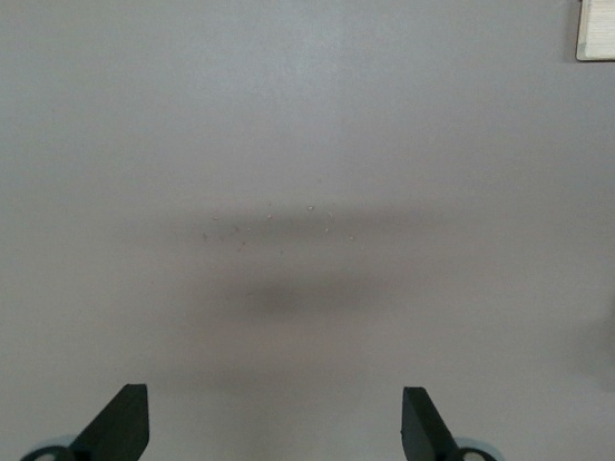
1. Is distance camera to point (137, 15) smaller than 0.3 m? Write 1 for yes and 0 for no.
0
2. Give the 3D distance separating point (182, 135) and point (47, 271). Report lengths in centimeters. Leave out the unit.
23.7
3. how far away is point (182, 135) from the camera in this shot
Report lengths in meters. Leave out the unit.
0.473
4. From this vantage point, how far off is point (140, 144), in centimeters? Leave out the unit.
47.5
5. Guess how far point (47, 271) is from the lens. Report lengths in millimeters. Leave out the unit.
514
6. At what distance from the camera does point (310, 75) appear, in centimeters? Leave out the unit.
45.8
